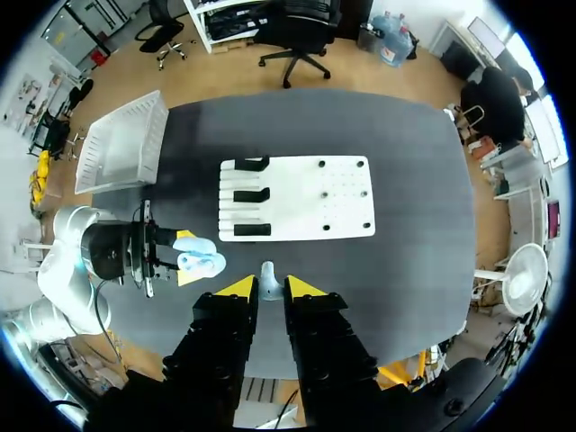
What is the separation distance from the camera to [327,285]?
0.330 metres

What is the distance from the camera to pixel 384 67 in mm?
1199

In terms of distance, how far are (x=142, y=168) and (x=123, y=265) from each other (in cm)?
23.5

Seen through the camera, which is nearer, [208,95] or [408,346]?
[408,346]

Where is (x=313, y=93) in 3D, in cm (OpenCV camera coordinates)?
(8.6, -27.6, 38.6)

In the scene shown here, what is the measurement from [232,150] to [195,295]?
316 mm

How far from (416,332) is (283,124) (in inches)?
22.97

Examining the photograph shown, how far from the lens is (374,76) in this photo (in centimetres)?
118.9

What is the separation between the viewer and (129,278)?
14.03 inches

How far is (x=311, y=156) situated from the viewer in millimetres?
359

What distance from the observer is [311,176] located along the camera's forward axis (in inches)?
13.85

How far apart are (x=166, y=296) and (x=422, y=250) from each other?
22.74 inches

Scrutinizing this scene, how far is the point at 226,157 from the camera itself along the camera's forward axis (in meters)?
0.378

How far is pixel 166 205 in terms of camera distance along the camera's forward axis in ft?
1.231

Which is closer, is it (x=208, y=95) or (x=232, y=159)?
(x=232, y=159)

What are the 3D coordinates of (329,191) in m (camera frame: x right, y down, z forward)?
(0.098, -0.034, 0.346)

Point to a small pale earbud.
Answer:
(266,276)

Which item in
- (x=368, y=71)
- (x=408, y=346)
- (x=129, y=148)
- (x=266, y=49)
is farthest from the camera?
(x=266, y=49)
